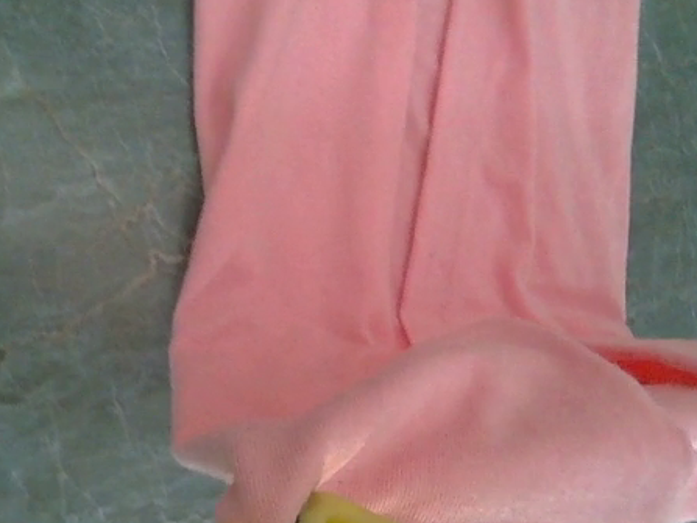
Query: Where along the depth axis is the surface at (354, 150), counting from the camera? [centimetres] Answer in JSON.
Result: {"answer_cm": 22.6}
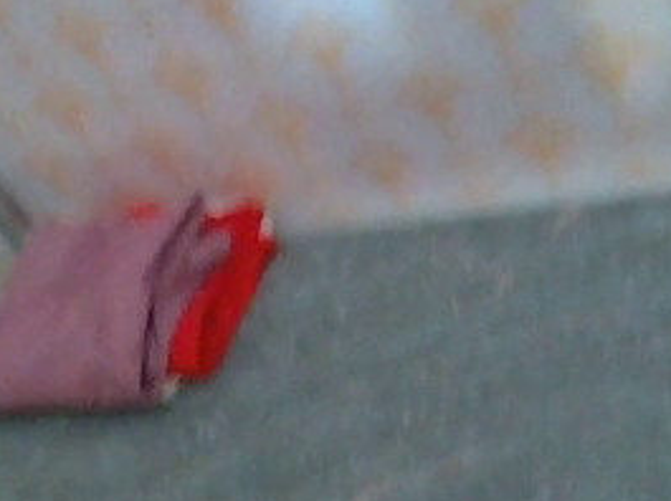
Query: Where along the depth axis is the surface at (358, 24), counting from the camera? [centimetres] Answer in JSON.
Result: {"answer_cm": 76.5}
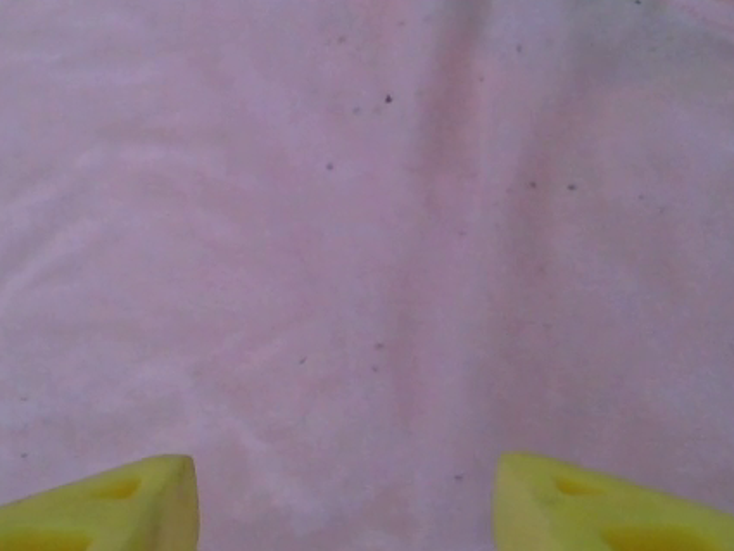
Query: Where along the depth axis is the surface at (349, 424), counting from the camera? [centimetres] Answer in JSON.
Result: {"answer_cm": 19.6}
